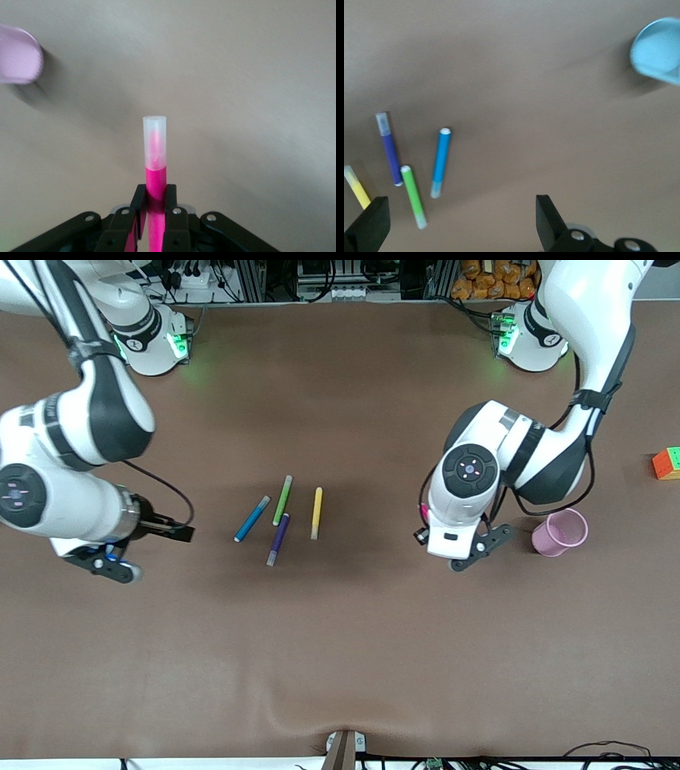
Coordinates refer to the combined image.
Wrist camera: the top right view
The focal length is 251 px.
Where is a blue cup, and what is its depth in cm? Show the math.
Position in the image: (662, 50)
Edges: (657, 20), (657, 79)
Span in the image = 79 - 20 = 59 px
Real span ≈ 8.2 cm
Distance = focal length * real span / span in the image = 251 * 8.2 / 59 = 34.9 cm
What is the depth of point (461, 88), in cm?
37.9
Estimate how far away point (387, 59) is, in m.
0.363
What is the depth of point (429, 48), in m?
0.358
